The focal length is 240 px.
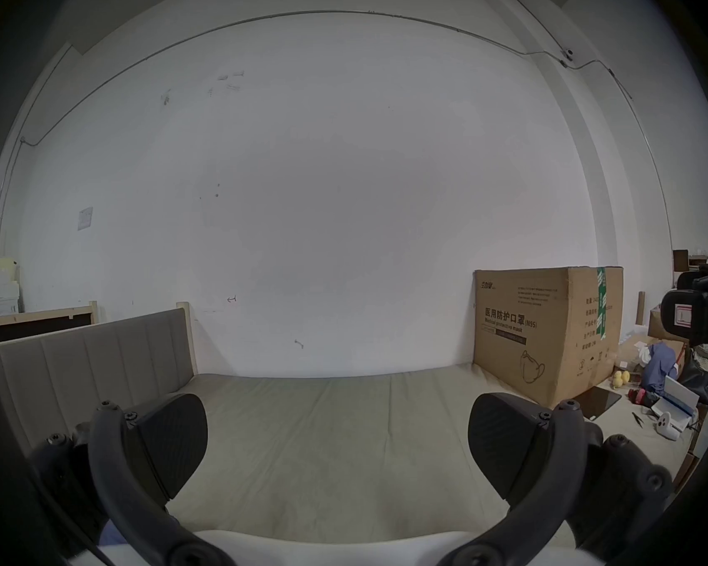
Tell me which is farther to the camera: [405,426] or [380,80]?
[380,80]

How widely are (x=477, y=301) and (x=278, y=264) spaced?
1.045m

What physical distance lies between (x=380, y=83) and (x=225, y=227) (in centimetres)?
125.0

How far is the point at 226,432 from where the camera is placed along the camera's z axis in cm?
58.0

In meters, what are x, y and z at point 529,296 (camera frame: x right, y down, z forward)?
(0.689, 0.055, 0.762)

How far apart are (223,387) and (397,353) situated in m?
0.853

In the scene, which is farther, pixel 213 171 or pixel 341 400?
pixel 213 171

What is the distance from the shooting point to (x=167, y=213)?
1.023 m

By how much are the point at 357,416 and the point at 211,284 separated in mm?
931

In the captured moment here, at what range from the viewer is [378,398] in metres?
0.863

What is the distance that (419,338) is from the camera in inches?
45.15

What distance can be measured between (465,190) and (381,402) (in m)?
1.128

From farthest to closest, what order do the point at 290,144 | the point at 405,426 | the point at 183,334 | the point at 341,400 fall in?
the point at 290,144 > the point at 183,334 > the point at 341,400 > the point at 405,426

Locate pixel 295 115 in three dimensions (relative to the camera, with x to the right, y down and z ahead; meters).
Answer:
(-0.310, -0.933, 1.071)

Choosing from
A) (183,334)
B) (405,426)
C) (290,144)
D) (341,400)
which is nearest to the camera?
(405,426)

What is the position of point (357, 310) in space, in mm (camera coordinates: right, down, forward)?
(16, 132, 1121)

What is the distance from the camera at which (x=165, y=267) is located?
1.030 m

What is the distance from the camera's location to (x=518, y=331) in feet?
2.708

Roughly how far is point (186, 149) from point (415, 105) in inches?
54.98

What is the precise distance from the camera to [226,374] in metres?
1.069

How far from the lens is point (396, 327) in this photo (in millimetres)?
1137

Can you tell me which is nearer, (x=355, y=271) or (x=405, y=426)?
(x=405, y=426)

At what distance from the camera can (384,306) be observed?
3.711ft
